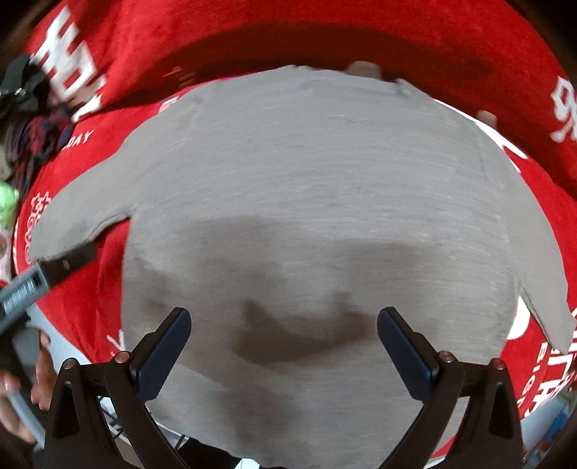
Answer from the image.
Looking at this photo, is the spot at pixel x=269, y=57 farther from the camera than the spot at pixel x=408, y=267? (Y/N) Y
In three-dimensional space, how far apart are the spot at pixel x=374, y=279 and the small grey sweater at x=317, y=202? 0.077 metres
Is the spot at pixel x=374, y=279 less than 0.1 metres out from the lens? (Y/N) N
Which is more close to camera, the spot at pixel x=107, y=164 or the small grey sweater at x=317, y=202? The small grey sweater at x=317, y=202
